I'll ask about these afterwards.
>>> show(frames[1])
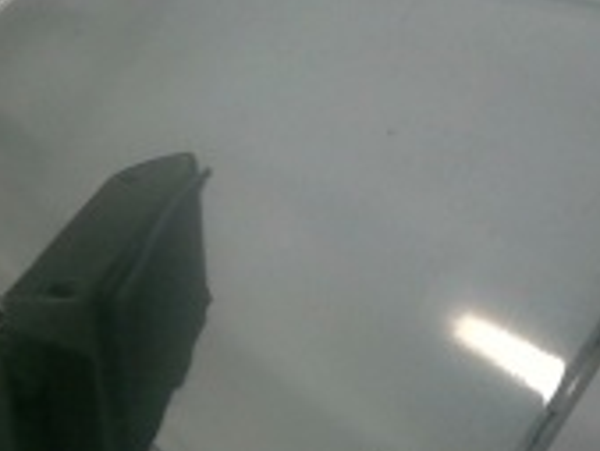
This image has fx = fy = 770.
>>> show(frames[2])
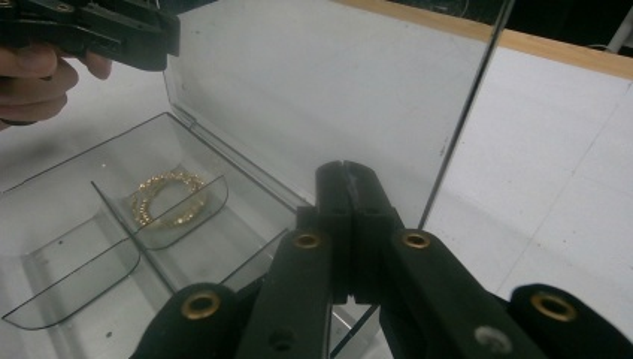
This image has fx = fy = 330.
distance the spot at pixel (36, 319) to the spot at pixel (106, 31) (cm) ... 14.8
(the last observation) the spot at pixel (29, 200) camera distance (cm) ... 18.1
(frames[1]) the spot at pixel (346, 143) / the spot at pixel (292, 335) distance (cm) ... 4.5
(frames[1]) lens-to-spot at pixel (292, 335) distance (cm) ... 13.4
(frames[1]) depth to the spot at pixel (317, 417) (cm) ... 12.0
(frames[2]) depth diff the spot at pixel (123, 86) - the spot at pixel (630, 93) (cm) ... 6.0
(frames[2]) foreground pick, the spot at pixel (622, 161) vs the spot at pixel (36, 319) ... spot at pixel (36, 319)
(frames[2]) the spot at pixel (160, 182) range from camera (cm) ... 23.0
